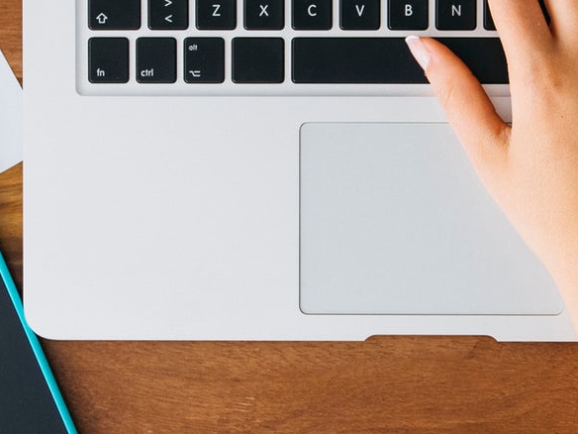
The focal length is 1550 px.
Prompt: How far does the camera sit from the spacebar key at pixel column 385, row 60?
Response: 59.1 centimetres

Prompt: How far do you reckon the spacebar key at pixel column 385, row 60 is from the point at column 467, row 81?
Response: 3.3 centimetres

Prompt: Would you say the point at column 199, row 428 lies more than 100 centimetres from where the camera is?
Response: no

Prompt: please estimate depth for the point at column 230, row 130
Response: 59.2 centimetres

